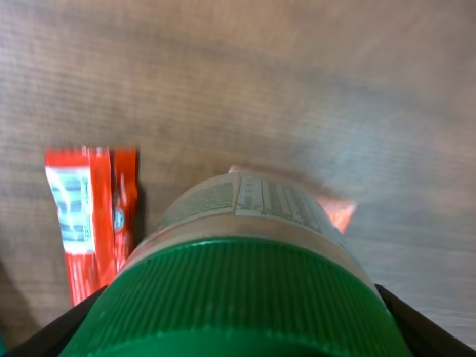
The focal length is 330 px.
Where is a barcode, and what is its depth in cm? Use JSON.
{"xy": [70, 181], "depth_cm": 13.1}
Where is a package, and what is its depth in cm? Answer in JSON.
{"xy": [90, 172], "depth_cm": 13.2}
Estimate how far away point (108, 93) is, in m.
0.13
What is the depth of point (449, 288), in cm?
21.4
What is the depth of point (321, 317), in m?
0.06
